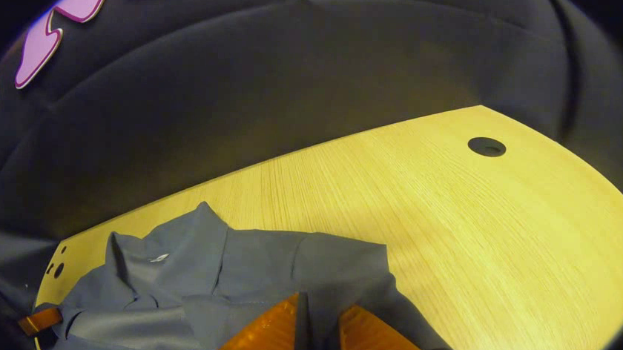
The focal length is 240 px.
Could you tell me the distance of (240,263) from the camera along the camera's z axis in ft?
0.634

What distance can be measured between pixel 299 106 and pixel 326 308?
0.848 ft

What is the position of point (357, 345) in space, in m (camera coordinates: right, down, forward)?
(0.019, 0.081, 0.075)

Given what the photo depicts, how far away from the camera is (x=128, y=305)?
165mm

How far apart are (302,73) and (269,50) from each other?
53 mm

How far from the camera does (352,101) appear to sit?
310mm

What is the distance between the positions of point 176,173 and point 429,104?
413mm

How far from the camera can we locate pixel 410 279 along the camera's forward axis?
0.146 meters

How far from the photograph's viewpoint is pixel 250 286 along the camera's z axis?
0.168 meters

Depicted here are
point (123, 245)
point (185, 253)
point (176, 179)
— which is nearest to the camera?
point (185, 253)

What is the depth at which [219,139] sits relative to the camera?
0.978ft

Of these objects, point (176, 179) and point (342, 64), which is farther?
point (176, 179)

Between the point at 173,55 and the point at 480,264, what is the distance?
1.185ft

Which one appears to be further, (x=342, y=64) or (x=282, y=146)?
(x=282, y=146)

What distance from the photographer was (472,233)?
16.3cm

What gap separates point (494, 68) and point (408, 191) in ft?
1.156

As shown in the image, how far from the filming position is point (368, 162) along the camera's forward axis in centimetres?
29.2

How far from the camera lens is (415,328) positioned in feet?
0.337

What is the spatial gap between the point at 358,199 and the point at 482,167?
0.161 m

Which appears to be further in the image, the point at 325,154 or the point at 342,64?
the point at 325,154

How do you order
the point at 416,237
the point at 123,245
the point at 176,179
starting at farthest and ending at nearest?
the point at 176,179 → the point at 123,245 → the point at 416,237

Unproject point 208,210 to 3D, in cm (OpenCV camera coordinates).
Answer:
(-11.9, 4.4, 25.4)

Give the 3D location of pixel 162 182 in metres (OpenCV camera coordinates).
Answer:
(-0.233, 0.009, 0.319)
